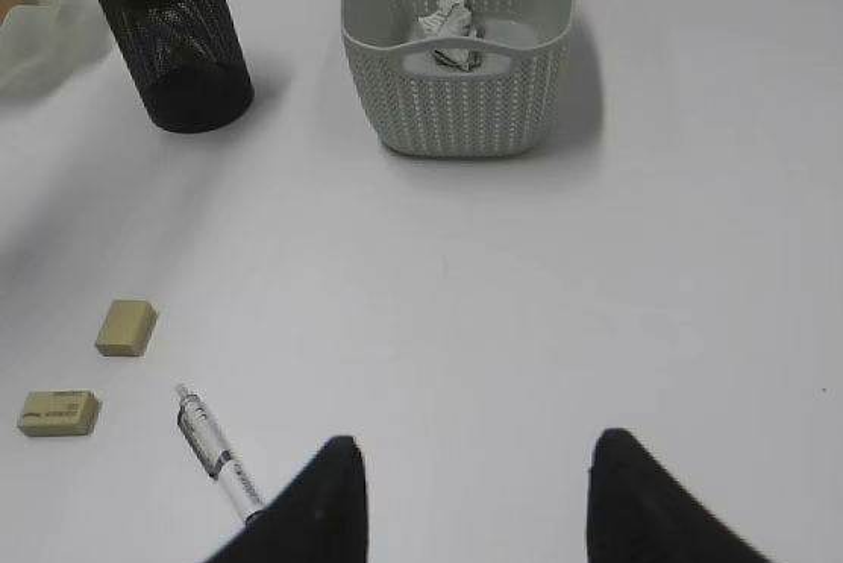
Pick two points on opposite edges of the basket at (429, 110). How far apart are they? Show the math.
True span ~ 13.1 cm
Edges: (355, 78), (560, 78)
Span in the image = 560 - 355 = 205 px
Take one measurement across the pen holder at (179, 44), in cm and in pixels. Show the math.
True span ~ 7.6 cm
Edges: (130, 73), (236, 38)
Span in the image = sqrt((236 - 130)**2 + (73 - 38)**2) = 112 px
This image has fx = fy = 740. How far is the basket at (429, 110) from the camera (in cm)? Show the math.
Distance from the camera = focal length * true span / span in the image = 740 * 13.1 / 205 = 47.3 cm
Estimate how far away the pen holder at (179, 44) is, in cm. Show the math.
Distance from the camera = focal length * true span / span in the image = 740 * 7.6 / 112 = 50.2 cm
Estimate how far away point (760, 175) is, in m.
0.502
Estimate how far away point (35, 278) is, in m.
0.455
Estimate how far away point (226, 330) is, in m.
0.429
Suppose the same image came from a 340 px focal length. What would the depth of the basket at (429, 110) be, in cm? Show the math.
Distance from the camera = focal length * true span / span in the image = 340 * 13.1 / 205 = 21.7 cm
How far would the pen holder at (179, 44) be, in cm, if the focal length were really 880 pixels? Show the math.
Distance from the camera = focal length * true span / span in the image = 880 * 7.6 / 112 = 59.7 cm
